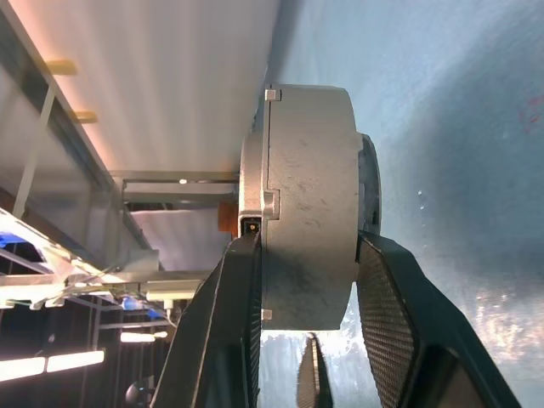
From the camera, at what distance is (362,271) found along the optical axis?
0.087 meters

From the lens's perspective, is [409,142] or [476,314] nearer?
[476,314]

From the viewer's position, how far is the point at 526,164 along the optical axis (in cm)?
12.7

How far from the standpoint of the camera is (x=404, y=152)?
0.683ft

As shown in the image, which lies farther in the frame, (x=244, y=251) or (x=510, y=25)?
(x=510, y=25)

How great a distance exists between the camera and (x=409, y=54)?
0.687ft

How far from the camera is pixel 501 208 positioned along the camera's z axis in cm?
13.5

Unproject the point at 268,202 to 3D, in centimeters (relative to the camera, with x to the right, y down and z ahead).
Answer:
(0.0, 0.0, 8.8)

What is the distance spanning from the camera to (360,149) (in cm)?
9.2

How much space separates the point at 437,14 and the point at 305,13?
314 mm

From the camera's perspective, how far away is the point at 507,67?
137 millimetres

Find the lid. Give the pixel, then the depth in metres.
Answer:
(251, 187), 0.098 metres

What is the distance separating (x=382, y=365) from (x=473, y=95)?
0.139 m

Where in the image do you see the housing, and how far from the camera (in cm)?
(307, 209), 8.8 cm

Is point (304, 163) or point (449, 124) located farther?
point (449, 124)

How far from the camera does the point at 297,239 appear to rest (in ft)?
0.291

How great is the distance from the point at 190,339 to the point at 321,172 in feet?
0.169

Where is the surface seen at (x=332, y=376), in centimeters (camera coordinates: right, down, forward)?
(5.8, 15.5, 30.0)
